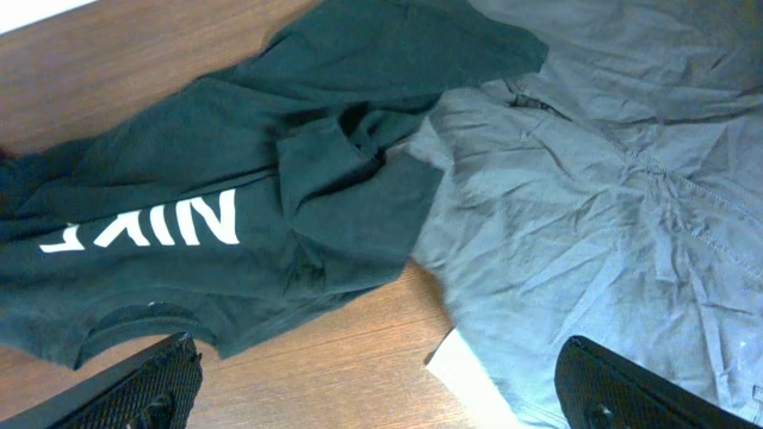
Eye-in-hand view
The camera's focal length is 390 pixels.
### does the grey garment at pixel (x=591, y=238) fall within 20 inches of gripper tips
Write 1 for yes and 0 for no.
1

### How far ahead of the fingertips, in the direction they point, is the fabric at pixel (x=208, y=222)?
11.8 inches ahead.

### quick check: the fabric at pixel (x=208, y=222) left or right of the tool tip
Confirmed: left.

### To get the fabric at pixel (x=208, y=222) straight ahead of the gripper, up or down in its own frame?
In the gripper frame, the vertical direction toward the fabric at pixel (x=208, y=222) is down.

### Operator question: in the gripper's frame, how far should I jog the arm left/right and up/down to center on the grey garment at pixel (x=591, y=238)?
The gripper should go 8.1 inches to the right and 4.2 inches down.

